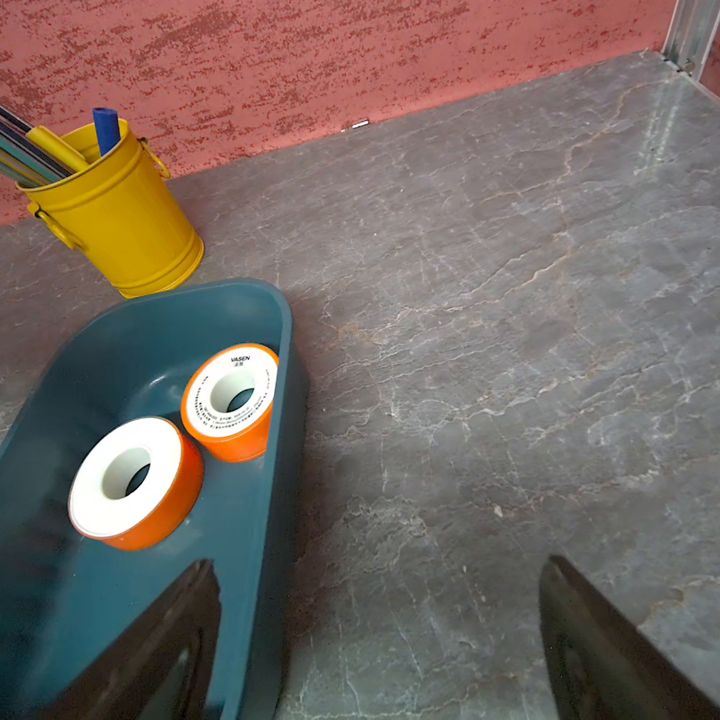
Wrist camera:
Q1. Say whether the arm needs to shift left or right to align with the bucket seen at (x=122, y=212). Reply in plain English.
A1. For alignment with the bucket seen at (x=122, y=212), the direction of travel is left.

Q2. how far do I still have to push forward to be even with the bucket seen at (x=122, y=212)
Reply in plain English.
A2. Along the gripper's pointing direction, the bucket seen at (x=122, y=212) lies ahead of the fingertips by 0.275m.

